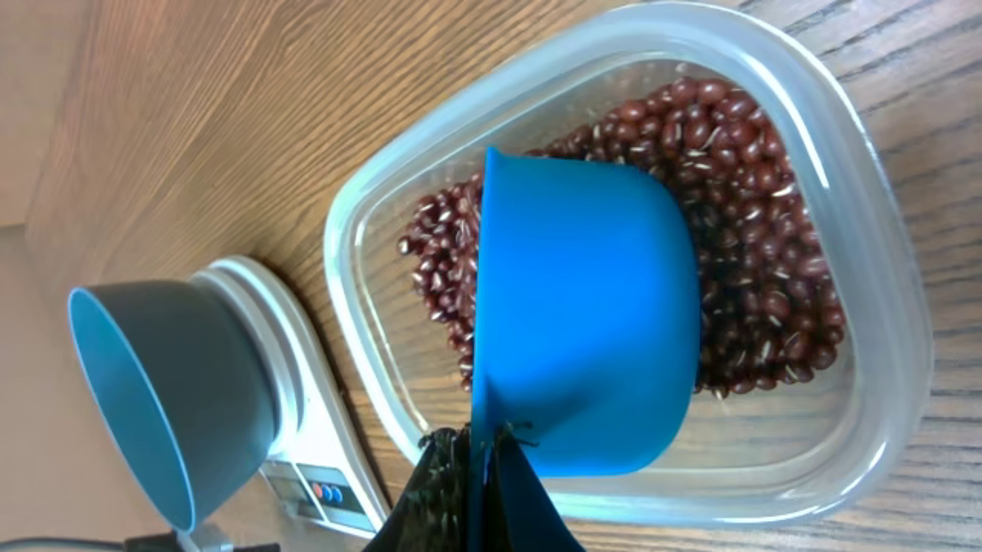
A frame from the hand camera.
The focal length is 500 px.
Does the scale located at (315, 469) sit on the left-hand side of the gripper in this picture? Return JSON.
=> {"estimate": true}
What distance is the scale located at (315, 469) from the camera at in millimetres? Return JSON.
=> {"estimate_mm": 358}
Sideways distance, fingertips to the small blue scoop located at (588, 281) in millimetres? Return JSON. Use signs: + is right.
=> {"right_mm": 21}
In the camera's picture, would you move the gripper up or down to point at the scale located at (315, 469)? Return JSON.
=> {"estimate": "down"}
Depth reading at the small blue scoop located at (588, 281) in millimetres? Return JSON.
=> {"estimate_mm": 105}
